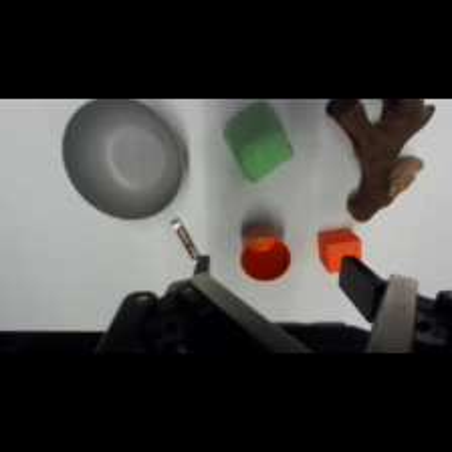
Edge to edge, how wide is the green block at (257, 140), in centimeters? No need to be exact. Return JSON. -> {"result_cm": 8}
Depth estimate for the orange cup at (265, 257), please. I need it in centimeters. No need to be exact. Return JSON. -> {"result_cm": 44}
